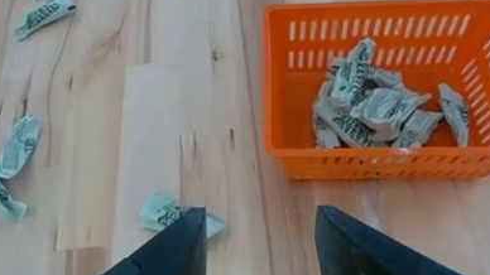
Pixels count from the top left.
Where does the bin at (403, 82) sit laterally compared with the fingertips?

right 12 cm

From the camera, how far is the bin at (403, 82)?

30 cm

